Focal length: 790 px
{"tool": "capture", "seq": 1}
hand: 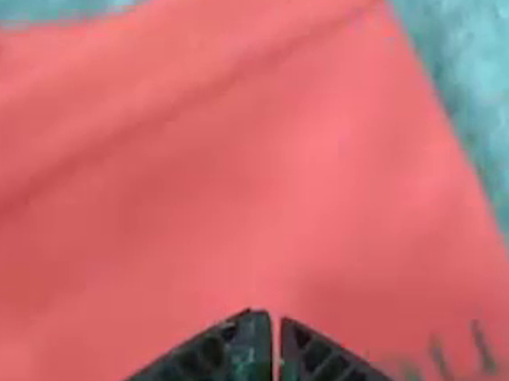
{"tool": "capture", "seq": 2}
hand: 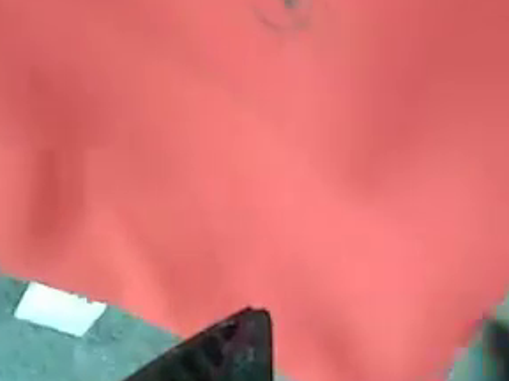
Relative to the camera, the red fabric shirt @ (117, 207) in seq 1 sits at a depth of 15.0 centimeters.
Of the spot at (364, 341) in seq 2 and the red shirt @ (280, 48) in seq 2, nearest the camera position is the red shirt @ (280, 48) in seq 2.
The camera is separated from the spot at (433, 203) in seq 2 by 17.5 centimeters.
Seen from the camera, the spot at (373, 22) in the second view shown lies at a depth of 15.4 centimeters.
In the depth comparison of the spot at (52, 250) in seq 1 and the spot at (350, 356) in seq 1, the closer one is the spot at (350, 356) in seq 1.
